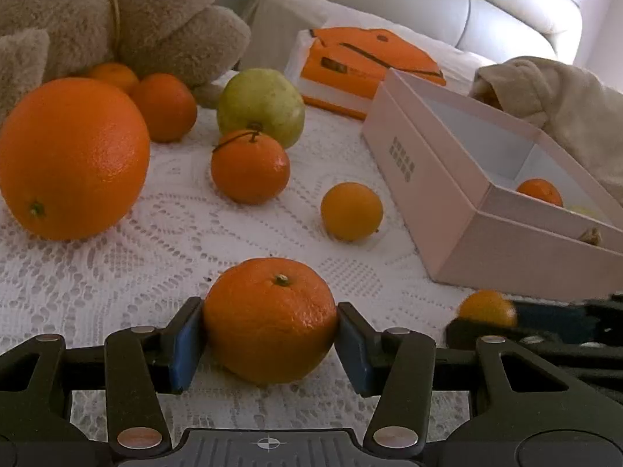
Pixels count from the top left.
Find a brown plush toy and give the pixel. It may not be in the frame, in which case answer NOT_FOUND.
column 91, row 17
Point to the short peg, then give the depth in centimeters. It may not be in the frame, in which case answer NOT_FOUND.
NOT_FOUND
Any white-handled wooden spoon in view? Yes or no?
No
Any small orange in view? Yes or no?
Yes
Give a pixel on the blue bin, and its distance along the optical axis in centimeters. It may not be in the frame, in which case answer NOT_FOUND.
NOT_FOUND
